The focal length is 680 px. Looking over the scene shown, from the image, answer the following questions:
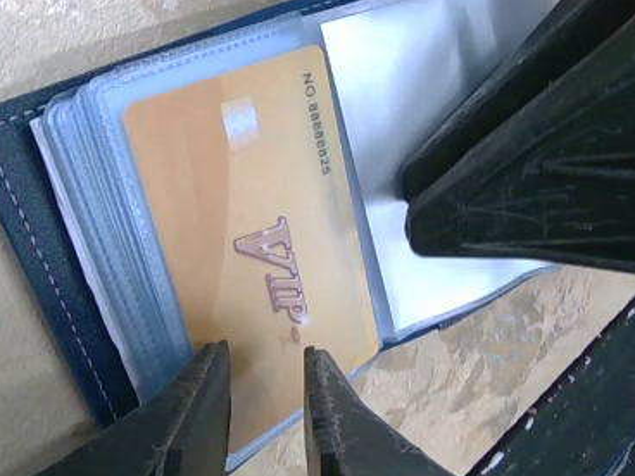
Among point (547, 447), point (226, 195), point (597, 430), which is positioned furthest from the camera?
point (597, 430)

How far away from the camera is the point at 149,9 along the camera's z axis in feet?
0.477

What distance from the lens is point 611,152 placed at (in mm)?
136

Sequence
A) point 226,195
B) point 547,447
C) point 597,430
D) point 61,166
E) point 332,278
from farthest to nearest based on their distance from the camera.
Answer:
point 597,430
point 547,447
point 332,278
point 226,195
point 61,166

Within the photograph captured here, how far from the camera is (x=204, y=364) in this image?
0.423 feet

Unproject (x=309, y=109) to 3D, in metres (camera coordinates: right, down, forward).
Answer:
(-0.002, -0.030, 0.159)

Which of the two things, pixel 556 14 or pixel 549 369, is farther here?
pixel 549 369

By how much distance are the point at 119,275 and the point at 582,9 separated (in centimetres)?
11.9

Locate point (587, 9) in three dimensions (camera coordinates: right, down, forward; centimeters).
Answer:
(6.2, -5.2, 15.6)

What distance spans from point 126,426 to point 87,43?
0.266 ft

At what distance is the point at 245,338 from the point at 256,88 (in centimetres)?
5.7

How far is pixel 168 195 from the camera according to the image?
13.7cm

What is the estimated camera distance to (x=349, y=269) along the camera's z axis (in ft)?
0.576

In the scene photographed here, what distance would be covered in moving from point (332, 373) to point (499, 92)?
87 mm

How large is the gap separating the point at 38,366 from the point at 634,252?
0.425ft

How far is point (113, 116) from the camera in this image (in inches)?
4.99

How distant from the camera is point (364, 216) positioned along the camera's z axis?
178mm

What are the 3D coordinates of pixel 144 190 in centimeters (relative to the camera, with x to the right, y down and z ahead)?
(-3.5, -0.9, 13.3)

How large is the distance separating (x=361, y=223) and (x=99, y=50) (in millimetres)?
77

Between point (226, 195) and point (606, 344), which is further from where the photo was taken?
point (606, 344)

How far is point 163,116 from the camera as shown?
13.4 centimetres

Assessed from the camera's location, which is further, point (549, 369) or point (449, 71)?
point (549, 369)

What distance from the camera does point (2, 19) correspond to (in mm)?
126
